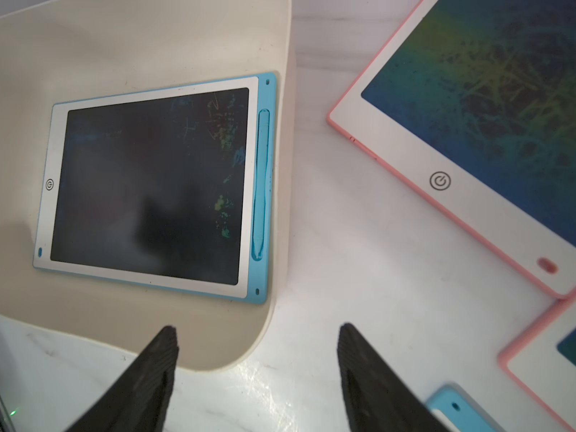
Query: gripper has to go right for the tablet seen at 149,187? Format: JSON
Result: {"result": false}
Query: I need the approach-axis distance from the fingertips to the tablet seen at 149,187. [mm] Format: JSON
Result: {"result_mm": 155}
